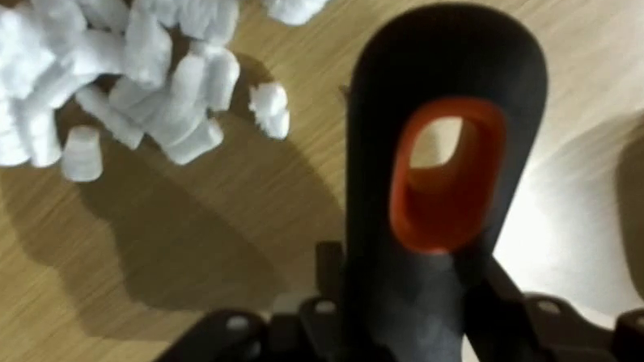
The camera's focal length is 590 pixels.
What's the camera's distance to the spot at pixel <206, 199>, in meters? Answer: 0.249 m
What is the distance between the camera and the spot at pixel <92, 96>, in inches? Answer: 7.9 in
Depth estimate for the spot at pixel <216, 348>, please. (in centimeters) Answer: 10.8 cm
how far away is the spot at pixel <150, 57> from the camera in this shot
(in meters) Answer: 0.183 m
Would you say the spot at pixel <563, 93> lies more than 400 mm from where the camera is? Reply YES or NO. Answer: NO
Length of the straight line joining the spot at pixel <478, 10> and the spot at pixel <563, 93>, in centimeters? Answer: 12.4 cm
